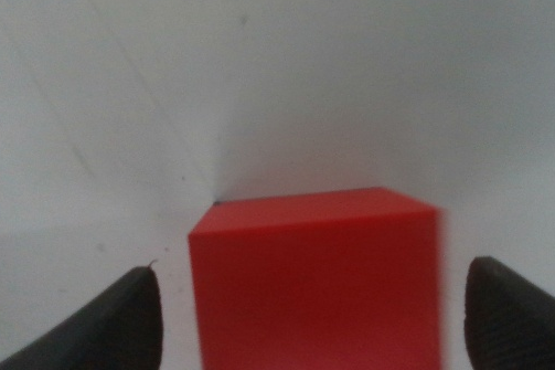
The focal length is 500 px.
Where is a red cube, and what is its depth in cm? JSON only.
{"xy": [313, 275], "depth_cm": 10.8}
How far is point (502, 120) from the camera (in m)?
0.151
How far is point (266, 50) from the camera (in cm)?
14.5
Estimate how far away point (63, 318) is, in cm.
15.0
